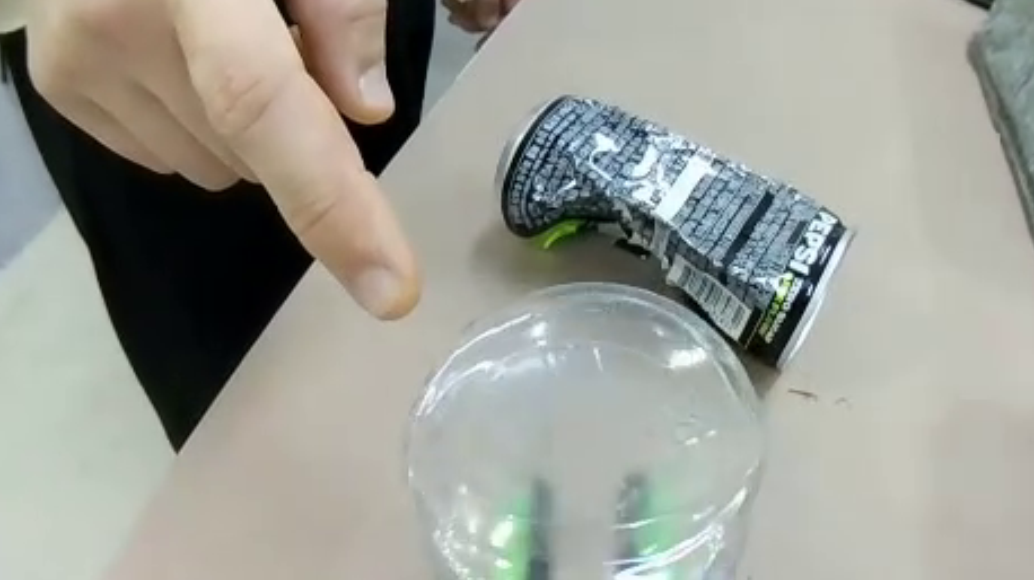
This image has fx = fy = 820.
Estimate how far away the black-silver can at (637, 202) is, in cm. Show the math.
True size ≈ 10.8 cm
Edge pixels: (514, 139), (823, 298)
Size in pixels = √((823 − 514)² + (298 − 139)²) = 348 px
Distance = focal length × true size / size in pixels = 820 × 10.8 / 348 = 25.4 cm
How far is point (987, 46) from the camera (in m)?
0.450
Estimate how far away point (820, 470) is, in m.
0.238
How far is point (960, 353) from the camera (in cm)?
28.1
